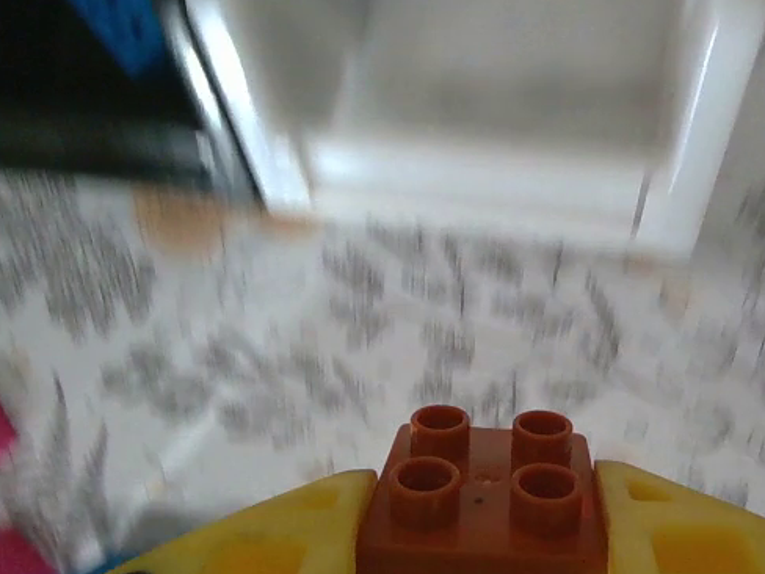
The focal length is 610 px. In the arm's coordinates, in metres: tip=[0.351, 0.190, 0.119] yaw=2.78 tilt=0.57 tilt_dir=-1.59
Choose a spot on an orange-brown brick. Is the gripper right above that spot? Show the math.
Orange-brown brick: pixel (485, 546)
Where the gripper would land: (477, 501)
Offset right in the picture ~ 0.004 m
Offset up in the picture ~ 0.000 m
Picture right, in the arm's axes = (cos(yaw), sin(yaw)) = (cos(2.78), sin(2.78)) = (-0.935, 0.354)
Picture up, in the arm's axes = (-sin(yaw), cos(yaw)) = (-0.354, -0.935)
Move = offset right * picture right + offset up * picture up = 0.004 * (-0.935, 0.354) + 0.000 * (-0.354, -0.935) = (-0.004, 0.001) m
New position = tip + move = (0.351, 0.190) + (-0.004, 0.001) = (0.347, 0.191) m
Distance to move = sqrt((-0.004)**2 + 0.001**2) = 0.004 m
Lined up (within 0.02 m)? 0.004 < 0.02, so yes
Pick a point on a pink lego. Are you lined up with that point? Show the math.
Pink lego: pixel (7, 570)
Where the gripper would land: (477, 501)
Offset right in the picture ~ -0.190 m
Offset up in the picture ~ -0.058 m
Picture right, in the arm's axes = (cos(yaw), sin(yaw)) = (cos(2.78), sin(2.78)) = (-0.935, 0.354)
Picture up, in the arm's axes = (-sin(yaw), cos(yaw)) = (-0.354, -0.935)
Move = offset right * picture right + offset up * picture up = -0.190 * (-0.935, 0.354) + (-0.058) * (-0.354, -0.935) = (0.198, -0.013) m
New position = tip + move = (0.351, 0.190) + (0.198, -0.013) = (0.549, 0.177) m
Distance to move = sqrt(0.198**2 + (-0.013)**2) = 0.198 m
Lined up (within 0.02 m)? 0.198 >= 0.02, so no
